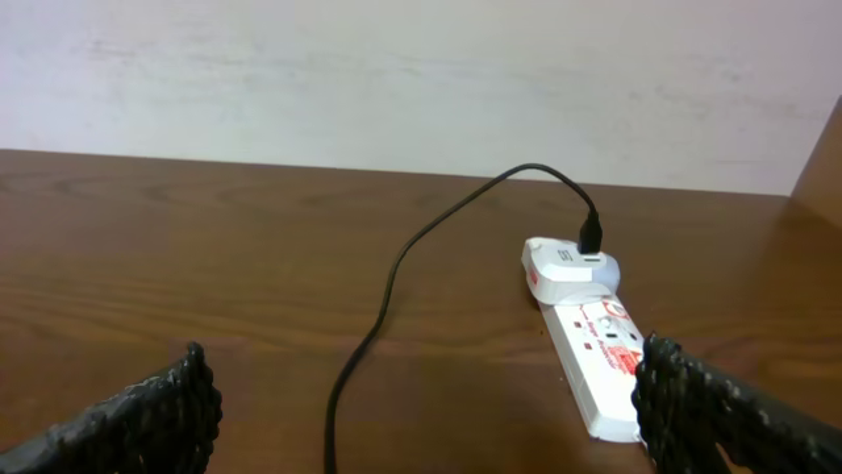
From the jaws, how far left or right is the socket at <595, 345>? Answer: 12.5 cm right
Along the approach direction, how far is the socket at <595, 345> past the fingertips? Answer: 17.1 cm
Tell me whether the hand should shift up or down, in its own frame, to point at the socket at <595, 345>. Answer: down
